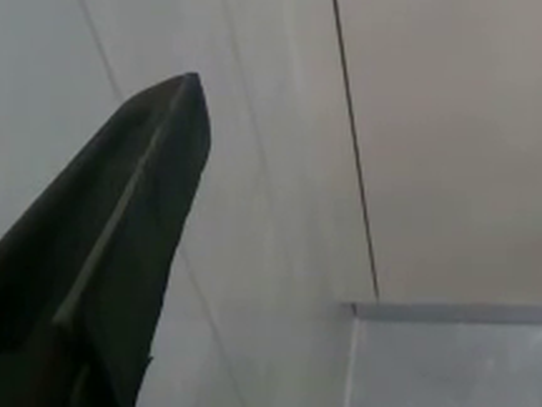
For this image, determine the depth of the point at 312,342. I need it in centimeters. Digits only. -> 63.3
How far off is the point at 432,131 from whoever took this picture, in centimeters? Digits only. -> 61.9
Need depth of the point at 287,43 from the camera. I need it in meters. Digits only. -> 0.574
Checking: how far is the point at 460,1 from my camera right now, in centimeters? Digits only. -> 52.8
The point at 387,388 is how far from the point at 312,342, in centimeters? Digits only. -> 15.6
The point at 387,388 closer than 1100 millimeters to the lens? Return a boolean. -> True
